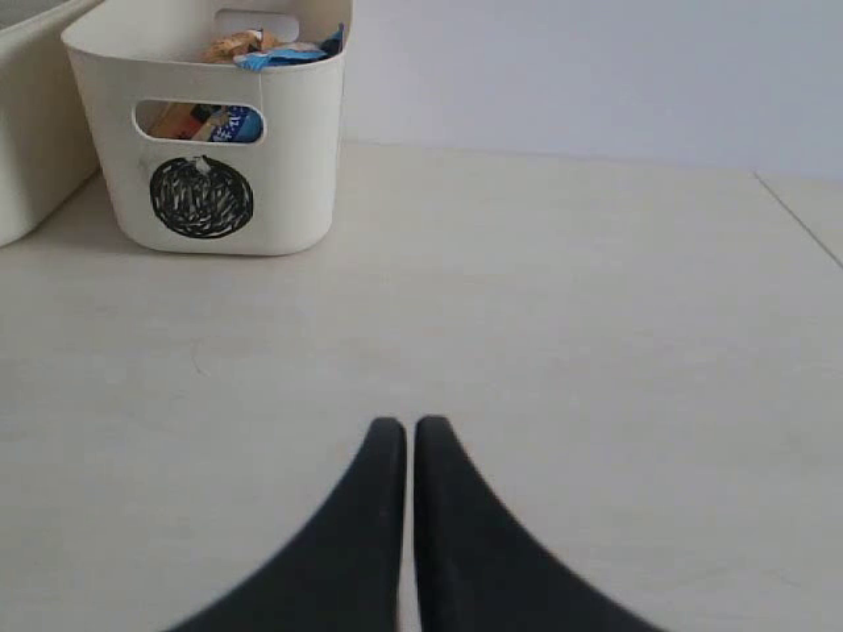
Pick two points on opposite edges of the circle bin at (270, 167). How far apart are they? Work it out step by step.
Actual size ≈ 15.7 cm
Edges: (91, 127), (339, 127)
Size in the image = 339 - 91 = 248 px
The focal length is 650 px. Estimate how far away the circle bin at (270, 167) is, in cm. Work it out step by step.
Distance = focal length · actual size / size in the image = 650 · 15.7 / 248 = 41.1 cm
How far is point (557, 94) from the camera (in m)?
0.626
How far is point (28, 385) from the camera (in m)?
0.361
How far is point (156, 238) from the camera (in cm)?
46.0
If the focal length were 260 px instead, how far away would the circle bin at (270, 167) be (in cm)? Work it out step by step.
Distance = focal length · actual size / size in the image = 260 · 15.7 / 248 = 16.5 cm
